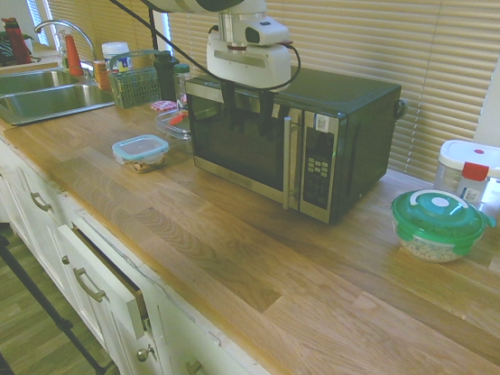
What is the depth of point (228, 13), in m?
0.59
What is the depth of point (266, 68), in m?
0.61
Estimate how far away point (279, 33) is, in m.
0.58
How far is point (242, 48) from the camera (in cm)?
62.1
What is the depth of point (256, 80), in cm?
63.6
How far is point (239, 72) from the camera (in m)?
0.66
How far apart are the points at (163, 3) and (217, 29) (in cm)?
13.8
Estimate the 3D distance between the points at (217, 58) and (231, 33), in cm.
9.7
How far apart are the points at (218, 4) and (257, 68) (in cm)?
13.1
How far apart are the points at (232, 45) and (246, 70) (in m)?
0.05
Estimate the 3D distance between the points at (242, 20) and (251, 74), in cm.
9.2
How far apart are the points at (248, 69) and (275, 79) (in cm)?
6.9
